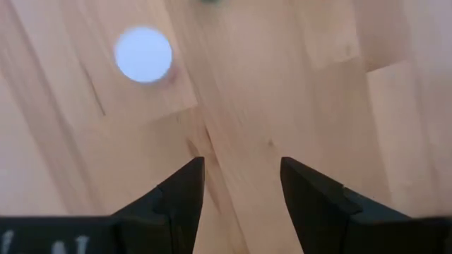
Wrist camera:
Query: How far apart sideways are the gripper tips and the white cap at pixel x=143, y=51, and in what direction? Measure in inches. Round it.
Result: 2in to the left.
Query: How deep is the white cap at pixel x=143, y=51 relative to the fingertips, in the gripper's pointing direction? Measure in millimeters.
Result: 13mm.
